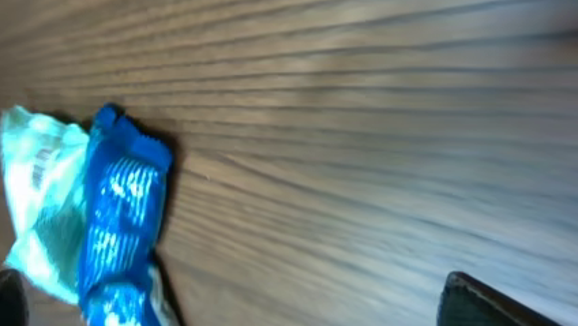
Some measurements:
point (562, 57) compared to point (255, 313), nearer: Point (562, 57).
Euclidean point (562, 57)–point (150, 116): 6.8 inches.
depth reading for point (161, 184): 8.5 inches.
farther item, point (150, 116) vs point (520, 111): Point (150, 116).
